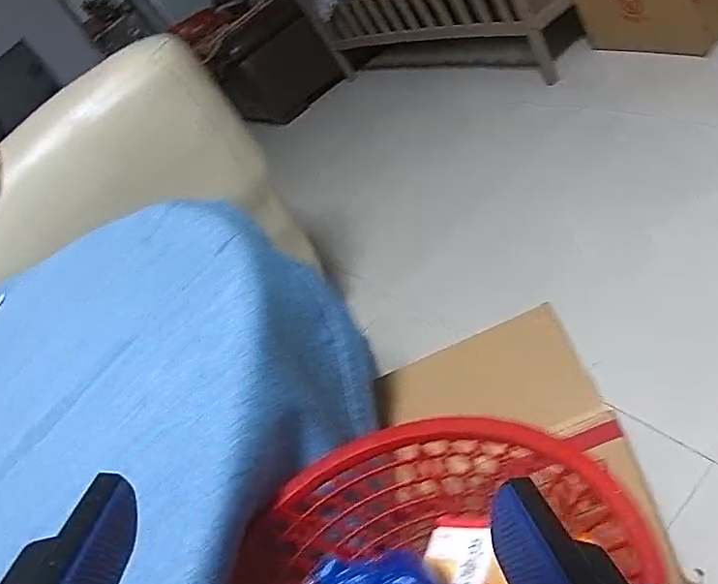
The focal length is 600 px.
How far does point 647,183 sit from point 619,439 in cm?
101.4

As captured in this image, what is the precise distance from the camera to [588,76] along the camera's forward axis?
1.691 metres

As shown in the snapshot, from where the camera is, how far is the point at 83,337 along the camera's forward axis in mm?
521

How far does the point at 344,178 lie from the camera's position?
6.518ft

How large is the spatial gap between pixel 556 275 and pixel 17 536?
1.072 metres

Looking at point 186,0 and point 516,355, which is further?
point 186,0

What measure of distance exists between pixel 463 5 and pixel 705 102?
2.830 feet

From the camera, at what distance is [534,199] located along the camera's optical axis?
4.577ft

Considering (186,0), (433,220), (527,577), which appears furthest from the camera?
(186,0)

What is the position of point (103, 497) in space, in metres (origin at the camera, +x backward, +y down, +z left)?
(-0.096, 0.037, 0.046)

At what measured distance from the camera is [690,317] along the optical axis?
0.932 metres

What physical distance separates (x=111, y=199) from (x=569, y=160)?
1090 mm

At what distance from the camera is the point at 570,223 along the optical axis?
4.153 feet

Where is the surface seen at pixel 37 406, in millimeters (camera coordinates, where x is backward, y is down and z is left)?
(-468, 100, 284)

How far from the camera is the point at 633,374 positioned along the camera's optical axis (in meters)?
0.916

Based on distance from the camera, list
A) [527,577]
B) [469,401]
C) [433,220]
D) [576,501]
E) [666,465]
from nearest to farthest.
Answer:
[527,577] < [576,501] < [469,401] < [666,465] < [433,220]

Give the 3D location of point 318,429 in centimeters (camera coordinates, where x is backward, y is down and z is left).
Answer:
(-36.6, 8.6, 2.5)

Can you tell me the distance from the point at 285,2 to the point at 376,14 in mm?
611

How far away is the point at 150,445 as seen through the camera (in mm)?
342

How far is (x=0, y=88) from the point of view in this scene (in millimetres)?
3812

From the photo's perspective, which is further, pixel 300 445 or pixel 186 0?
pixel 186 0

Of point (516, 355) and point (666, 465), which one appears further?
point (666, 465)

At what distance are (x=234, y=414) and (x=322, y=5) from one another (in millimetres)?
2463
